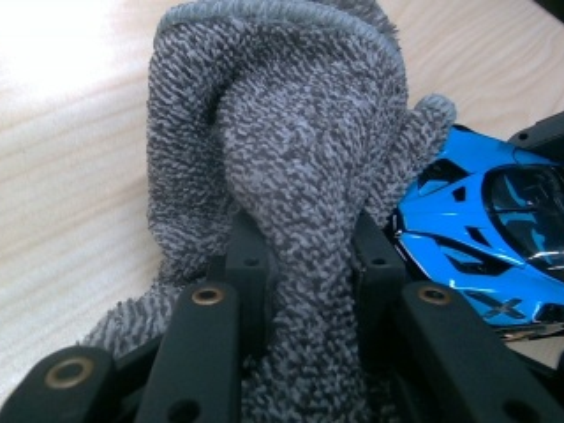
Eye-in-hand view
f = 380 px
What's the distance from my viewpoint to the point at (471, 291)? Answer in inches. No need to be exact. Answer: It's 4 inches away.
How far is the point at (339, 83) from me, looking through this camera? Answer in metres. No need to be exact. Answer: Roughly 0.09 metres.
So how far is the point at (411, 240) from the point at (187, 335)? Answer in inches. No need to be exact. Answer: ~2 inches
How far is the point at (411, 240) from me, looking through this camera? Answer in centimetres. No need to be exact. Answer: That's 9 centimetres.
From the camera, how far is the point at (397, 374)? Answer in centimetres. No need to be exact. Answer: Maybe 7 centimetres.
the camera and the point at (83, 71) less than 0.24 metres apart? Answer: yes
